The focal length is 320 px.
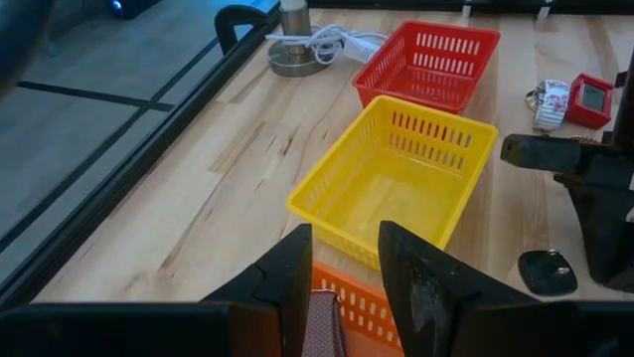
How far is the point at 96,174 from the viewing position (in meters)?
1.702

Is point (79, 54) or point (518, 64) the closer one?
point (518, 64)

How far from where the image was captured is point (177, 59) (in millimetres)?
2476

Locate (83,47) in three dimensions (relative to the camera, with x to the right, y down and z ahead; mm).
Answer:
(-2070, -1165, 2849)

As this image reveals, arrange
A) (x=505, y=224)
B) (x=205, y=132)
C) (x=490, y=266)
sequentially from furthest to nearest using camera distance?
(x=205, y=132), (x=505, y=224), (x=490, y=266)

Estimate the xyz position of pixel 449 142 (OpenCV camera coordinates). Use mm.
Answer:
(117, -32, 284)

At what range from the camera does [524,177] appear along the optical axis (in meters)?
0.295

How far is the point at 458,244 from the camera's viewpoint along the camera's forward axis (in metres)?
0.262

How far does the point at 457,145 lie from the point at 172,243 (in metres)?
0.275

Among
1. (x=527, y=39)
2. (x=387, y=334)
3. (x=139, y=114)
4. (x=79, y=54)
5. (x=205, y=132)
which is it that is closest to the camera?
(x=387, y=334)

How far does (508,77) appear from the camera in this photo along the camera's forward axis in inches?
15.48

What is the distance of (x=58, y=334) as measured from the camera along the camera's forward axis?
3.5cm

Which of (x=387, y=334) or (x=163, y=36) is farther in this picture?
(x=163, y=36)

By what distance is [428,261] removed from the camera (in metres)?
0.074

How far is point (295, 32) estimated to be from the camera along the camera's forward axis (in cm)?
44.0

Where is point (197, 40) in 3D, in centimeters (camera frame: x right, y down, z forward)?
(-98.5, -113.6, 264.6)

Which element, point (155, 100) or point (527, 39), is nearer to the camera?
point (527, 39)

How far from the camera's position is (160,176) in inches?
14.26

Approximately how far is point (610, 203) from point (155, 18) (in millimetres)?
3707

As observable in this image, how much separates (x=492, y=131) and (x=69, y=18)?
4.204 m

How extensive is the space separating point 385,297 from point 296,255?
0.416ft

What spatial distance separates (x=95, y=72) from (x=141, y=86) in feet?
1.883

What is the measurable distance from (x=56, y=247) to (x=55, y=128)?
7.555ft
